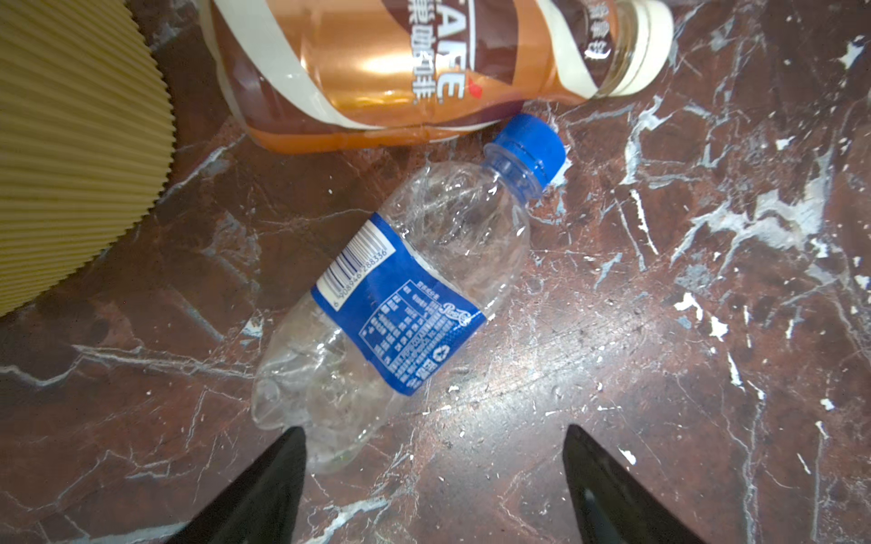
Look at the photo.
the tall yellow lattice bin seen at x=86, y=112 left-right relation to gripper = Left
the tall yellow lattice bin camera distance = 10 cm
vertical error from the gripper axis to the brown bottle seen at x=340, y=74, wrist view = Up 10 cm
L/R offset from the gripper to the brown bottle = Left 3 cm
